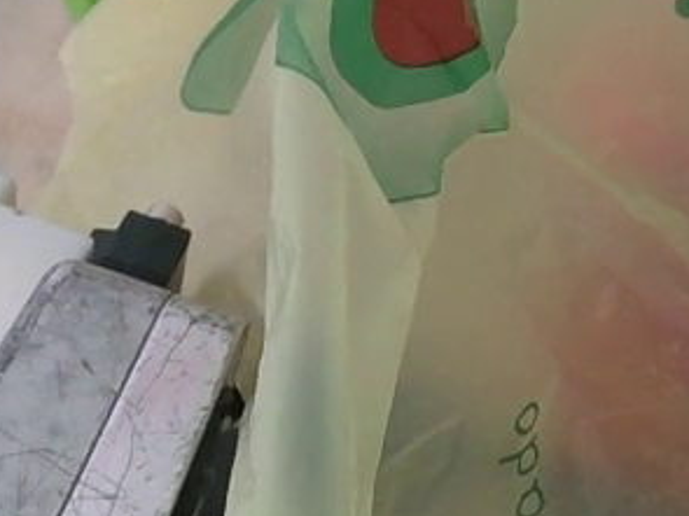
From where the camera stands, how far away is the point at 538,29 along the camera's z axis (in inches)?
8.37

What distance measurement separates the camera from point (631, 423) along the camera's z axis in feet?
0.669

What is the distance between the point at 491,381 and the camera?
0.206 m

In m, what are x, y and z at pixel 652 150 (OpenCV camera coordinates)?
(0.069, -0.024, 0.210)

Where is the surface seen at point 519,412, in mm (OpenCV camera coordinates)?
(39, 35, 205)

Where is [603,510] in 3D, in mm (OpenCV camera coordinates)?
(57, 56, 202)

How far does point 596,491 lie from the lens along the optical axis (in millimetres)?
202

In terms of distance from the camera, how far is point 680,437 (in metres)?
0.201

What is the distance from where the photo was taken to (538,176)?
0.707 feet

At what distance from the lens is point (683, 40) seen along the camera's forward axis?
0.206 meters

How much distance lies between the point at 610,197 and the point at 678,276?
0.023 metres

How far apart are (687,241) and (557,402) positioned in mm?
45

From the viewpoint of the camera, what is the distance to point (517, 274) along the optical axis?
0.212m

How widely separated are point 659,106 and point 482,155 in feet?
0.132

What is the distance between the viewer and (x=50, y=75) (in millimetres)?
645
